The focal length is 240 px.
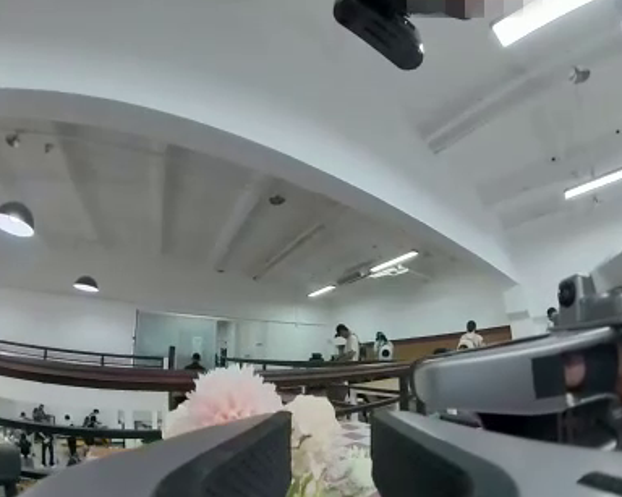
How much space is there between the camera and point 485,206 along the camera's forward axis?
11.641 ft

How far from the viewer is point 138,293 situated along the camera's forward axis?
530.2 centimetres

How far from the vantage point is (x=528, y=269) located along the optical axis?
11.596 feet

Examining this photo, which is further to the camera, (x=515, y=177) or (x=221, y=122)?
(x=515, y=177)

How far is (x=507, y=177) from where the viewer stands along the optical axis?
10.340 feet

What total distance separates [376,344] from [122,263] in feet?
21.59

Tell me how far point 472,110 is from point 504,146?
82.5 centimetres

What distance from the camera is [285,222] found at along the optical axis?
4643 millimetres

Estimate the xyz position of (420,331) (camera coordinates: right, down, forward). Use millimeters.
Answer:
(2588, 1889, 5184)

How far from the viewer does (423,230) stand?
2.21m

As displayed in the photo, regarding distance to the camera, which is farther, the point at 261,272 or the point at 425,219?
the point at 261,272

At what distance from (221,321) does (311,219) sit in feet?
11.75

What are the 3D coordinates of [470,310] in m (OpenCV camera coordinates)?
(3.358, 1.193, 4.425)

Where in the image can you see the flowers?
(235, 399)

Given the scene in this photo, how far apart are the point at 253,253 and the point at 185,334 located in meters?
2.88

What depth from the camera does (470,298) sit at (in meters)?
4.49

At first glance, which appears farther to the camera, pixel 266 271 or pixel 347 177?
pixel 266 271

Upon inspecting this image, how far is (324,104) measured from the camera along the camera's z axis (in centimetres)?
191.6
